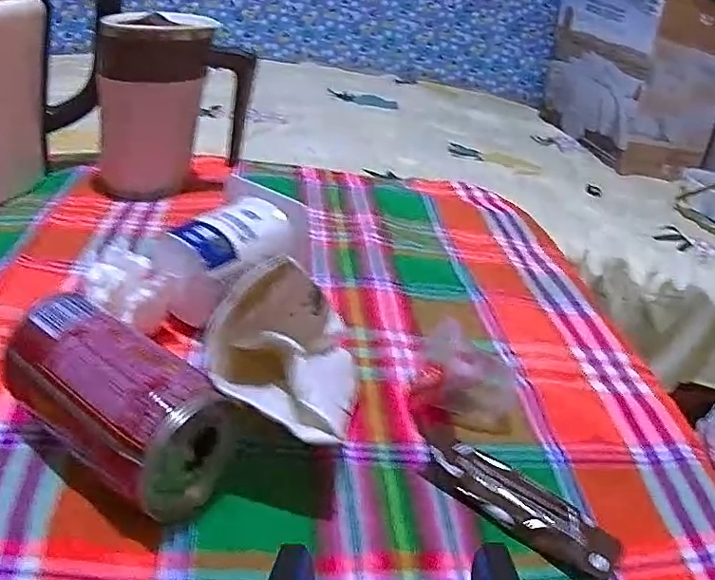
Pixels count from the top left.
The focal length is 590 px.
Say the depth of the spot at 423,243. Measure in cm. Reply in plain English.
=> The camera sees the spot at 423,243 at a depth of 42.5 centimetres.
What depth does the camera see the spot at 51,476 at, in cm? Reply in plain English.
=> The spot at 51,476 appears at a camera distance of 19.0 centimetres.
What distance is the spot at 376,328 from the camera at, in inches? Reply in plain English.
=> The camera sees the spot at 376,328 at a depth of 12.3 inches.
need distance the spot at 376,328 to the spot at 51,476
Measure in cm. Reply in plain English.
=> distance from the spot at 376,328 to the spot at 51,476 is roughly 18.1 centimetres
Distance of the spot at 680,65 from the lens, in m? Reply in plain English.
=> Measured from the camera, the spot at 680,65 is 1.169 metres away.
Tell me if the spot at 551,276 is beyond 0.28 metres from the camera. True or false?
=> True
